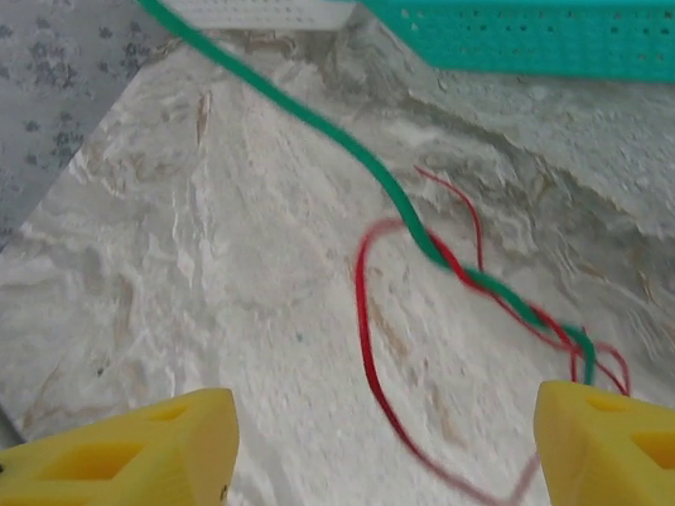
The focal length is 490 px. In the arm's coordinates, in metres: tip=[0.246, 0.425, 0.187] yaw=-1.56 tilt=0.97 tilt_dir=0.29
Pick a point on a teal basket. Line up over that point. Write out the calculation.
Teal basket: pixel (649, 0)
Where the gripper would land: (516, 447)
Offset right in the picture ~ 0.084 m
Offset up in the picture ~ 0.141 m
Picture right, in the arm's axes = (cos(yaw), sin(yaw)) = (cos(-1.56), sin(-1.56)) = (0.011, -1.000)
Picture up, in the arm's axes = (-sin(yaw), cos(yaw)) = (1.000, 0.011)
Move = offset right * picture right + offset up * picture up = 0.084 * (0.011, -1.000) + 0.141 * (1.000, 0.011) = (0.142, -0.082) m
Target = tip + move = (0.246, 0.425) + (0.142, -0.082) = (0.388, 0.343) m
Length of the move = sqrt(0.142**2 + (-0.082)**2) = 0.164 m
Lined up to begin with (within 0.02 m)? 0.164 >= 0.02, so no
